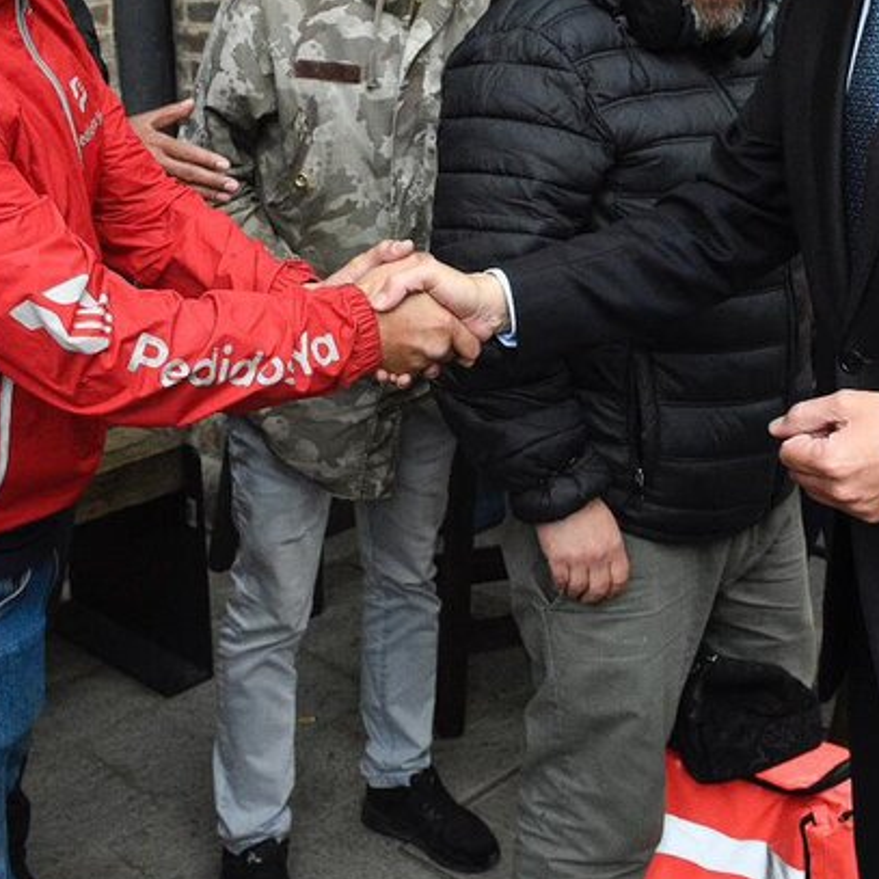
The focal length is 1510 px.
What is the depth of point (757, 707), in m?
2.531
